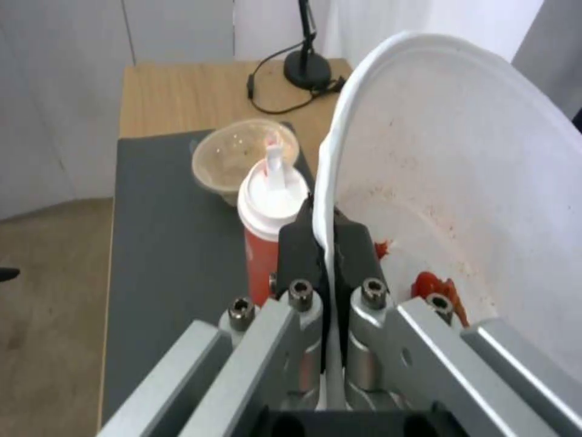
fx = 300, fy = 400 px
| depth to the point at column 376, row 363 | 8.7 cm. |
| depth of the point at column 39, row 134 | 124.9 cm. |
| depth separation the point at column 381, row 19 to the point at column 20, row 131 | 38.9 cm. |
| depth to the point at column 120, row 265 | 48.5 cm. |
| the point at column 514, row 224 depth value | 19.2 cm. |
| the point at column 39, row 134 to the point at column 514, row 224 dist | 163.9 cm. |
